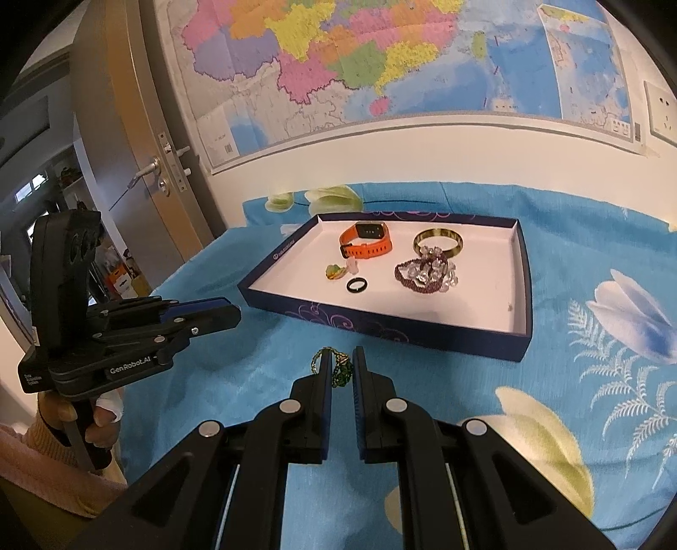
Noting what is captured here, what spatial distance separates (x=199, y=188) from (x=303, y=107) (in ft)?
1.39

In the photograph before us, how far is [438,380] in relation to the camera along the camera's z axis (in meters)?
0.17

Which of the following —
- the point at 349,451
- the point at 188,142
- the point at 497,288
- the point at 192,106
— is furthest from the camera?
the point at 188,142

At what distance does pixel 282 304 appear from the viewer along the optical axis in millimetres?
260

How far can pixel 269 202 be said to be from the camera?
21.27 inches

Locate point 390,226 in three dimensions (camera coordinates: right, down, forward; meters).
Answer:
(0.069, -0.090, 0.344)

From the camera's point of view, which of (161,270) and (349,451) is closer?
(349,451)

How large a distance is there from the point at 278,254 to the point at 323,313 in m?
0.14

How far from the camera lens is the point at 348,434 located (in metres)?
0.16

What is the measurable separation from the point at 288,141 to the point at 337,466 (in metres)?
0.51

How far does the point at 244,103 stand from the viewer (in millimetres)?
412

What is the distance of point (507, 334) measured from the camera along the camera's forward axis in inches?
5.77

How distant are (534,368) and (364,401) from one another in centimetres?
15.7

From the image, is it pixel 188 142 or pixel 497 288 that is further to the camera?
pixel 188 142

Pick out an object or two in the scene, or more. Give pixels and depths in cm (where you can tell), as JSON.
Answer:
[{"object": "wooden door", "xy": [140, 140]}, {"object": "tray", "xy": [381, 328], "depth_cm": 20.7}]

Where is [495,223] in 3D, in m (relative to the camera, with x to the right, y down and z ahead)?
(0.190, -0.085, 0.268)

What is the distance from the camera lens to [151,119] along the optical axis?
38.1cm

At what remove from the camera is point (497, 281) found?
0.744 feet
